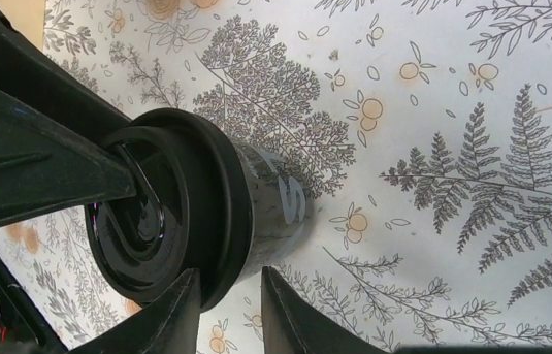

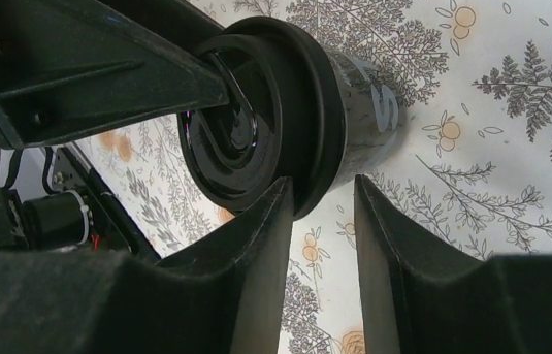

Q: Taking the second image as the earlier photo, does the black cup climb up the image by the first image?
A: No.
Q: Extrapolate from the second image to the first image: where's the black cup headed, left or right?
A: Left.
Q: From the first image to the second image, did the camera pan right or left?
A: Left.
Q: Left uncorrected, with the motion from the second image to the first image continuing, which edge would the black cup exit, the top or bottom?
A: Bottom.
